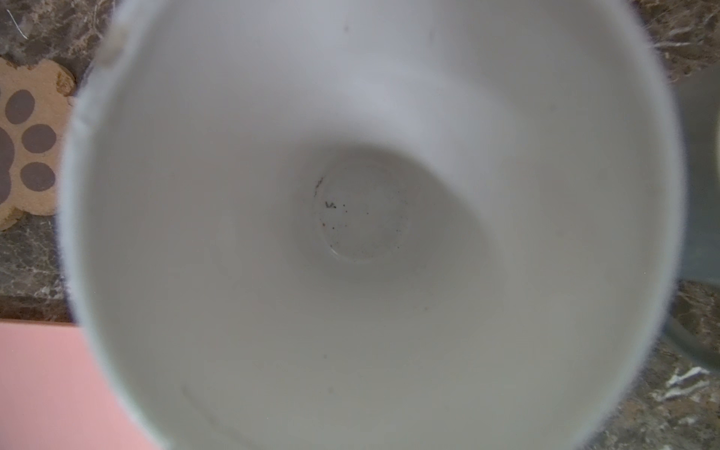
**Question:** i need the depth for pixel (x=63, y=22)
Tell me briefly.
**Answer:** It's about 0.191 m away.

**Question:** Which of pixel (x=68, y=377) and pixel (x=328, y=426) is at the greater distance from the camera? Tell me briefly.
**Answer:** That would be pixel (x=68, y=377).

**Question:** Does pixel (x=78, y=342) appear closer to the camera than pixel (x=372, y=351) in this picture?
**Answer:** nope

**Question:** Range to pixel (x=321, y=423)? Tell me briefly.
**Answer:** Pixel (x=321, y=423) sits about 0.063 m away.

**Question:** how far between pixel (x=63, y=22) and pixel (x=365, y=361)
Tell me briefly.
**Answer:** ~0.313 m

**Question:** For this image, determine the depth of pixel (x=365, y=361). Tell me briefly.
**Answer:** About 0.081 m from the camera.

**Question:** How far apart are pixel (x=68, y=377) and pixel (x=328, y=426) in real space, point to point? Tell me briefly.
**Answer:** ~0.234 m

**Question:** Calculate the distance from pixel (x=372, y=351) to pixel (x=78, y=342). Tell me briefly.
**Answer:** approx 0.225 m

